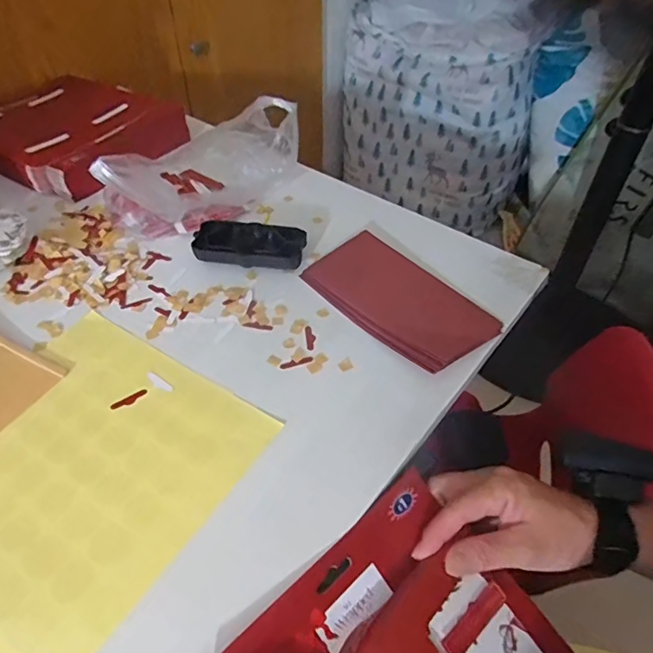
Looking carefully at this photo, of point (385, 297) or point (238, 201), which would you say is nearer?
point (385, 297)

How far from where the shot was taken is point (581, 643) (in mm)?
753

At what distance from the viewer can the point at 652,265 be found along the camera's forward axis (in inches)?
42.71

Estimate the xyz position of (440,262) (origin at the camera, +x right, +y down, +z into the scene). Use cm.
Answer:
(11.9, -6.7, 52.8)

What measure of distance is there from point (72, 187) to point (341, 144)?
1.011 m

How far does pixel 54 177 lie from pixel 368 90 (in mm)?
977

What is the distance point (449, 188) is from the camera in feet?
4.535

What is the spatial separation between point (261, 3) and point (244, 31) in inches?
2.93

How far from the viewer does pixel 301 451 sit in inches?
14.77

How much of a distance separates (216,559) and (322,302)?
245 mm

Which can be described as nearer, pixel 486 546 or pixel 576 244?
pixel 486 546

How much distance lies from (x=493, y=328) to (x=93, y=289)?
0.382 metres

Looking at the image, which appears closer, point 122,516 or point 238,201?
point 122,516

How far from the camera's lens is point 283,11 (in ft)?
3.738

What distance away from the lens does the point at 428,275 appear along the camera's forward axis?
50.7 centimetres

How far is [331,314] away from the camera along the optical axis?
0.476m

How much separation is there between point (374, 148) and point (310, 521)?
1.228 m

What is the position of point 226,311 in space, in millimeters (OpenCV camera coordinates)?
(-94, -14, 474)

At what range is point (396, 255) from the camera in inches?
20.93

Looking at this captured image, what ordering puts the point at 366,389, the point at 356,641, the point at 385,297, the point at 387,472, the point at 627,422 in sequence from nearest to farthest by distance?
the point at 356,641
the point at 387,472
the point at 366,389
the point at 385,297
the point at 627,422

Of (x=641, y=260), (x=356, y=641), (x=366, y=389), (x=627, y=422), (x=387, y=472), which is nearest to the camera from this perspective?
(x=356, y=641)

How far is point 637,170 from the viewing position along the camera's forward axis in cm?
99.9

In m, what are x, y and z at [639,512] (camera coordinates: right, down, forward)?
(0.214, 0.127, 0.344)
